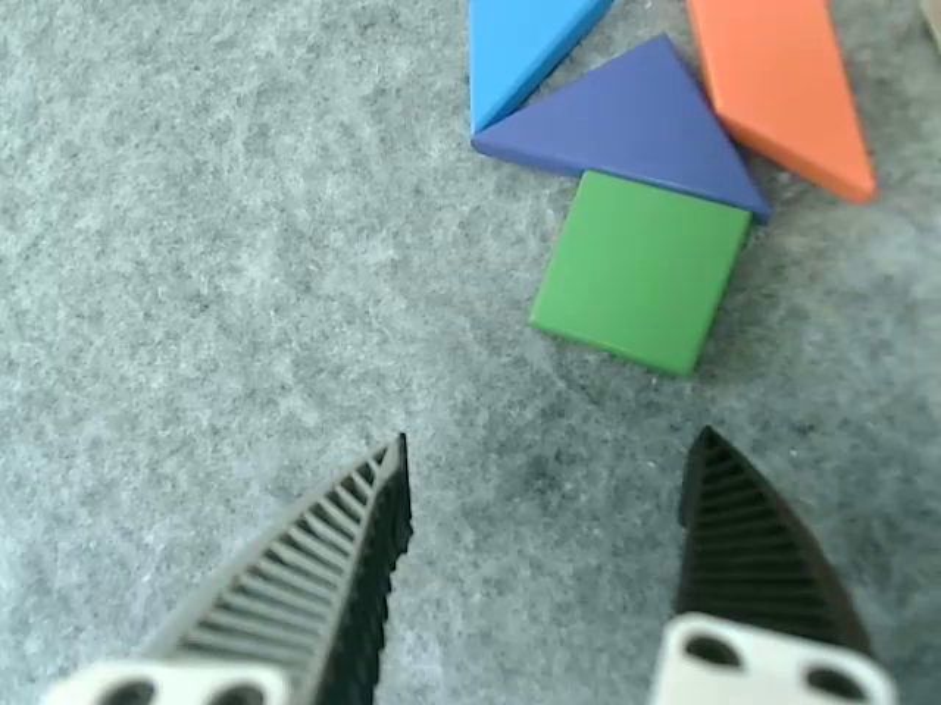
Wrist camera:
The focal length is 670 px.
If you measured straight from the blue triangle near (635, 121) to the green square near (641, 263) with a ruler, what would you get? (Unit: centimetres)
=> 2.7 centimetres
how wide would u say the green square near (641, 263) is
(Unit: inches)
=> 1.2 inches
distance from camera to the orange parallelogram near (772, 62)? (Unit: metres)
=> 0.119 metres
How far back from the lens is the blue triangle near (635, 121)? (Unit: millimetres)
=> 126 millimetres
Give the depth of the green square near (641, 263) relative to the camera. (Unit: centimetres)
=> 12.3 centimetres
